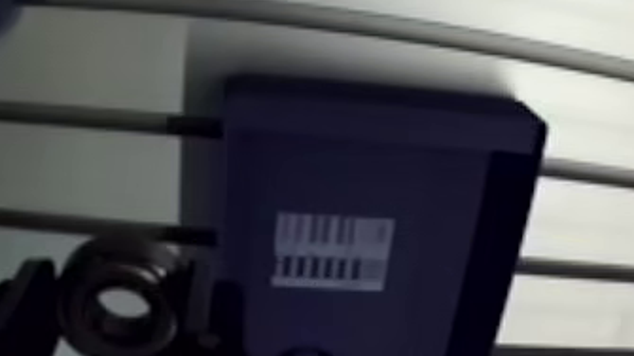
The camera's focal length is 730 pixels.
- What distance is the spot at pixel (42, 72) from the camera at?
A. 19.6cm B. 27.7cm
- B
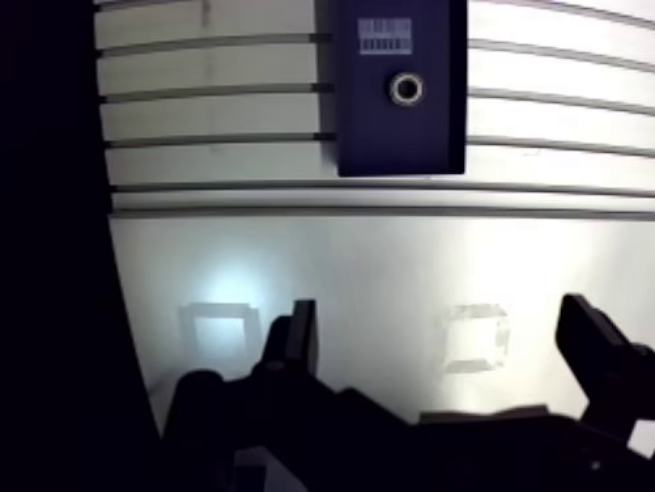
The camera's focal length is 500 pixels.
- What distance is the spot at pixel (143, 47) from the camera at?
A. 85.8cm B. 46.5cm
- B
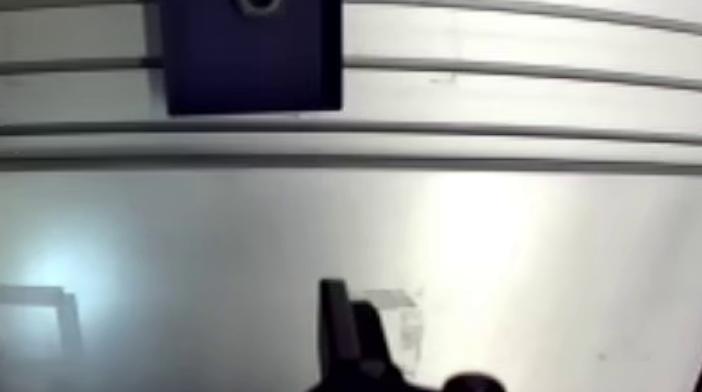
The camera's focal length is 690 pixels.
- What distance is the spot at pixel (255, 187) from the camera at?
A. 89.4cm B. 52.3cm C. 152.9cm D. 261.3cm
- B
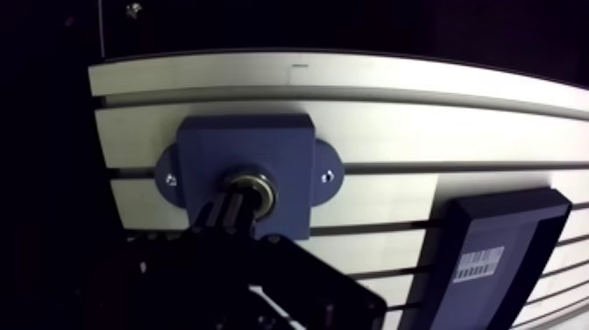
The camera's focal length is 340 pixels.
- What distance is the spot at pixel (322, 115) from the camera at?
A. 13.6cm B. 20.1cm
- B
